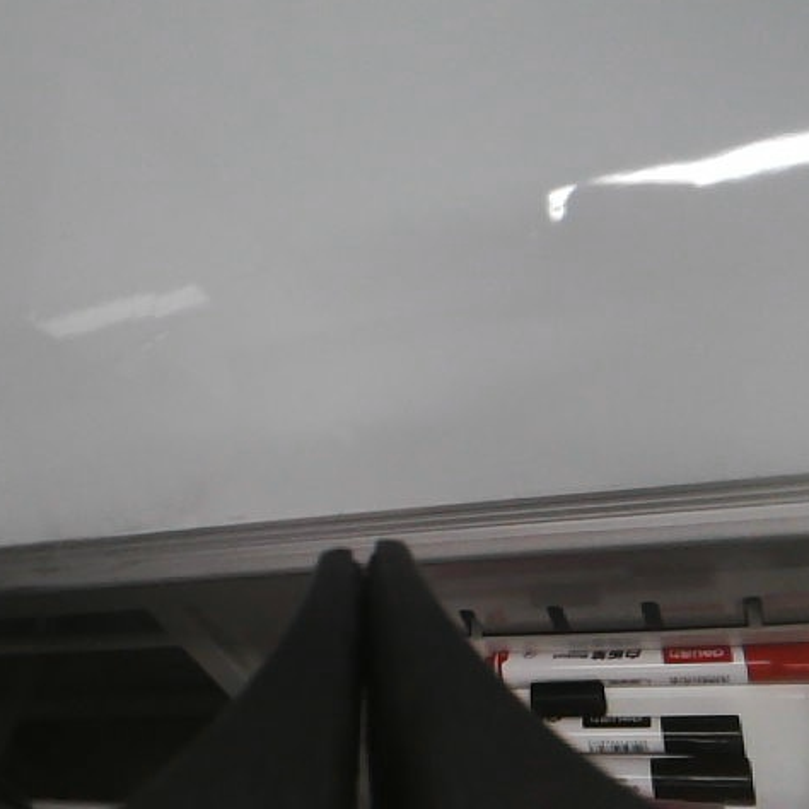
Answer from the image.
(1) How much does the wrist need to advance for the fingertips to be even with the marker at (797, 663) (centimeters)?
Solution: 18.9 centimeters.
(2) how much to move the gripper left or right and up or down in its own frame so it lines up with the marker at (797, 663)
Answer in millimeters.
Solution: 183 millimeters to the right and 164 millimeters down.
